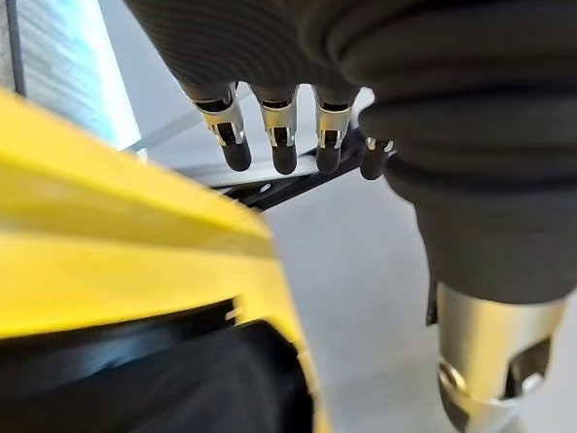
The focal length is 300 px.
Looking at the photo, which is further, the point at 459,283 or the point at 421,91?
the point at 459,283

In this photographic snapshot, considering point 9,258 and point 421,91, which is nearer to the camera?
point 421,91

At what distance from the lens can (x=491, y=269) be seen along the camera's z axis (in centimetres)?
9.4

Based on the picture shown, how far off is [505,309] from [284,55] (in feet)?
0.362

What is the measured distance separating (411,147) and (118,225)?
197 millimetres

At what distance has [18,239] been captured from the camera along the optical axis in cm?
15.6

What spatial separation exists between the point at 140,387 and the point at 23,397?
1.92 inches

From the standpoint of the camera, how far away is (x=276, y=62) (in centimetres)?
8.9

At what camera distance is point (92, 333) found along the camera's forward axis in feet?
0.524

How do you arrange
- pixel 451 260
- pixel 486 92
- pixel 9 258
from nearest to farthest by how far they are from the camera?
pixel 486 92, pixel 451 260, pixel 9 258

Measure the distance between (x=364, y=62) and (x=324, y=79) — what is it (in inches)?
1.26

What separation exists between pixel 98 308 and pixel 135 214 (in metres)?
0.075

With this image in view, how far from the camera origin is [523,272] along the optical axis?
91 mm

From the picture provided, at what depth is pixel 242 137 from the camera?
0.191 m

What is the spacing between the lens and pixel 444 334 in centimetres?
13.2

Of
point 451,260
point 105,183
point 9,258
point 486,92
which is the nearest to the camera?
point 486,92

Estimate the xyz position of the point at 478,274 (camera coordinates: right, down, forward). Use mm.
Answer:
(63, 20, 98)

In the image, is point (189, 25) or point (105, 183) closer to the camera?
point (189, 25)

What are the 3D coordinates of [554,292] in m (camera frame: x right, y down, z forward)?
(0.087, 0.025, 0.094)

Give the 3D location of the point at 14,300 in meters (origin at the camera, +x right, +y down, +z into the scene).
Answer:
(-0.125, 0.038, 0.141)

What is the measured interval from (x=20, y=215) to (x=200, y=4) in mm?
157

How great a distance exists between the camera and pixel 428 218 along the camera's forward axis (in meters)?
0.092

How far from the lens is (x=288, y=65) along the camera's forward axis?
0.089 m
